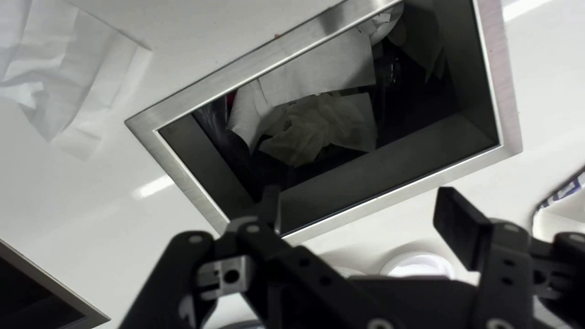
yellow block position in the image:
Yellow block not visible.
camera range to the crumpled paper at x=316, y=130:
513 millimeters.
distance camera to the white sheet at x=327, y=66:
425 millimeters.
estimated depth of pixel x=98, y=110:
248 millimeters.
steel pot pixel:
No steel pot visible.
